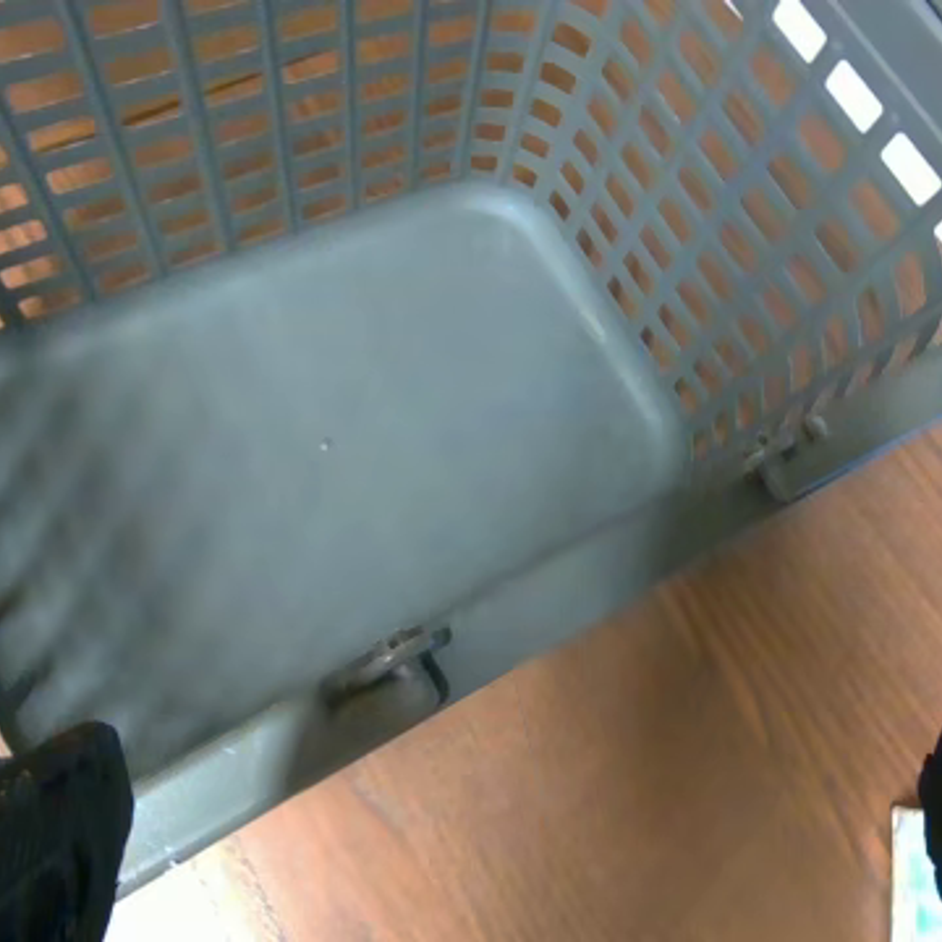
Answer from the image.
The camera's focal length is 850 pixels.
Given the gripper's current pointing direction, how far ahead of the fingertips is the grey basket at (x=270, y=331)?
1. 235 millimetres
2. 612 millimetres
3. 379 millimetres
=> 3
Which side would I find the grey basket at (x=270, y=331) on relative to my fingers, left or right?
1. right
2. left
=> 2
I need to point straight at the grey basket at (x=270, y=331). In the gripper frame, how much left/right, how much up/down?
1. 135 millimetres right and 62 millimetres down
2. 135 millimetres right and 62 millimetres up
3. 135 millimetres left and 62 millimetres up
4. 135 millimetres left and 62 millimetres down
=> 4
